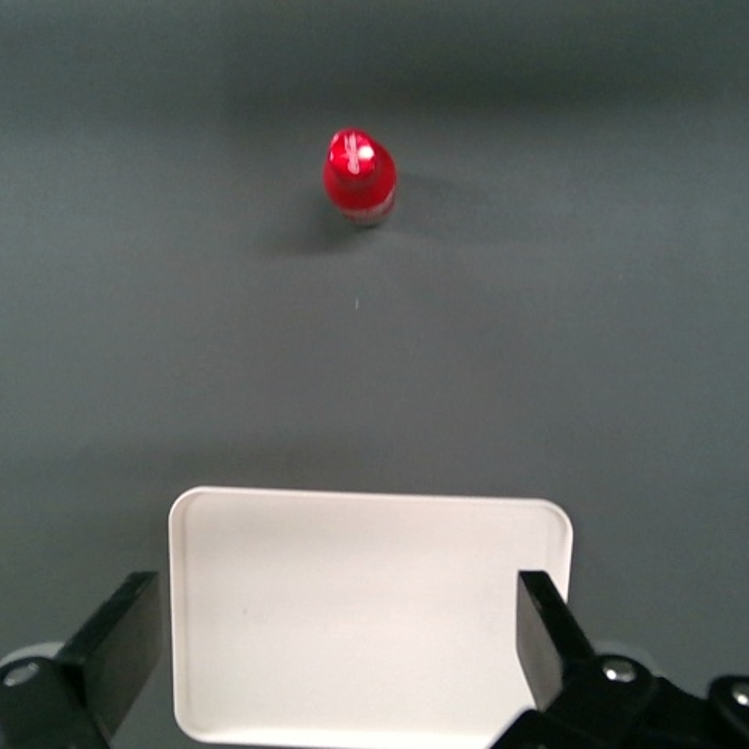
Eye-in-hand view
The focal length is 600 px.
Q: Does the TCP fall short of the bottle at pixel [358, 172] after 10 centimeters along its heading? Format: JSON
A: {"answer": true}
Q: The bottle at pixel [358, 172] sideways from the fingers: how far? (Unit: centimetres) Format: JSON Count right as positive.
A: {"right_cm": 0.1}
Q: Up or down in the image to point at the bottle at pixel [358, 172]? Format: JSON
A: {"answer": "up"}
